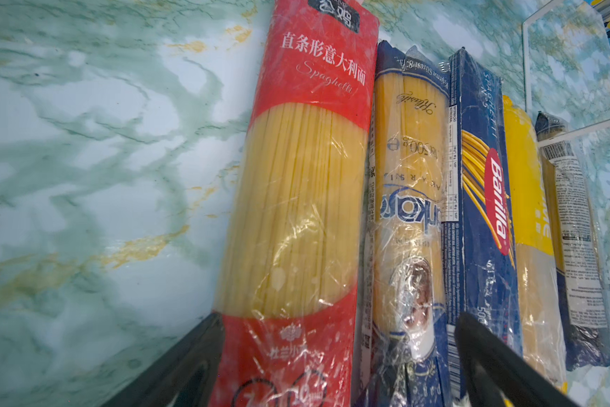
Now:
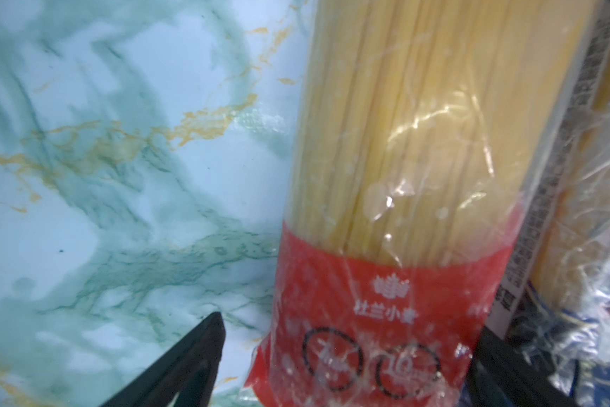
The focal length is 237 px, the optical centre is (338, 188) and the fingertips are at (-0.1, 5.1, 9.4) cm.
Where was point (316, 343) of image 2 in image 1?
[243, 398]
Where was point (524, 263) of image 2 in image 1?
[369, 311]
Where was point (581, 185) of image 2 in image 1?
[379, 257]
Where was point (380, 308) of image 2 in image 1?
[286, 349]
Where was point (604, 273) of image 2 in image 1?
[399, 302]
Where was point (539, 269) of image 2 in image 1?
[375, 312]
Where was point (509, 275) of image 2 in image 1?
[365, 323]
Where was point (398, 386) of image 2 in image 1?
out of view
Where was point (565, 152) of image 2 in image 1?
[371, 242]
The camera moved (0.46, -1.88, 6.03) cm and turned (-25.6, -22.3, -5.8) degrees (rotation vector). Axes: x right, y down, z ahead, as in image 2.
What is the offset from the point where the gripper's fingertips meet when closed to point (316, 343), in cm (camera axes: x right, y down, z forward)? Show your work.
Same point in image 1: (243, 398)
Lens distortion: small
Without the rotation = (243, 398) rotated by (25.6, 22.3, 5.8) degrees = (340, 244)
Parallax in y = 244 - 343 = -99 px
Pixels from centre = 244 - 188 = 56 px
Depth = (focal length * move down - pixels from centre * move ahead) / parallax = (237 * (-1.88) - 56 * 6.03) / (-99) = (-445.56 - 337.68) / (-99) = -783.24 / (-99) = 7.9 cm
Right of the camera: about -0.7 cm
Down from the camera: about 4.8 cm
From the fingertips = (right, down, depth) - fingertips = (-0.7, 4.8, 7.9) - (-0.1, 5.1, 9.4) = (-0.6, -0.3, -1.5) cm
If I closed now, would that point be between the fingertips? yes
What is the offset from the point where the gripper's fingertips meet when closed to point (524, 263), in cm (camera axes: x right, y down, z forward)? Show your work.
Same point in image 1: (369, 311)
Lens distortion: small
Without the rotation = (369, 311) rotated by (25.6, 22.3, 5.8) degrees = (456, 209)
Parallax in x = 456 - 524 = -68 px
Pixels from centre = 456 - 338 = 118 px
Depth = (focal length * move right - pixels from centre * move ahead) / parallax = (237 * 0.46 - 118 * 6.03) / (-68) = (109.02 - 711.54) / (-68) = -602.52 / (-68) = 8.9 cm
Right of the camera: about 7.0 cm
Down from the camera: about 2.6 cm
From the fingertips = (right, down, depth) - fingertips = (7.0, 2.6, 8.9) - (-0.1, 5.1, 9.4) = (7.1, -2.5, -0.5) cm
If I closed now, would that point be between the fingertips? no
